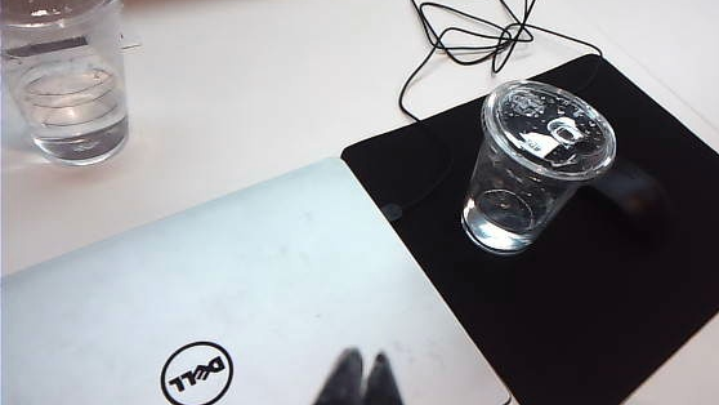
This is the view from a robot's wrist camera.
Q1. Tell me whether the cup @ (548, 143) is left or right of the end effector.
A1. From the hand's current position, the cup @ (548, 143) is to the right.

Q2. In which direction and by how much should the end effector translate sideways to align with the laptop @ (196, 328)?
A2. The lateral move that lines the hand up with the laptop @ (196, 328) is 0.135 meters to the left.

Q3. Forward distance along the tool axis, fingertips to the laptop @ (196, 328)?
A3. Only counting the approach direction, the laptop @ (196, 328) is forward of the fingertip plane by 0.199 meters.

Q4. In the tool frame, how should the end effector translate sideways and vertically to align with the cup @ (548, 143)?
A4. To center the cup @ (548, 143) on the tool axis, the gripper moves 0.091 meters to the right and 0.114 meters down.

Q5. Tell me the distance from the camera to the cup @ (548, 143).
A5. The estimated depth of the cup @ (548, 143) from the camera is 0.393 meters.

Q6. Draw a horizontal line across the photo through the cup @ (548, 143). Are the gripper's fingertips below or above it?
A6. The gripper's fingertips appear below the cup @ (548, 143) in the photo.

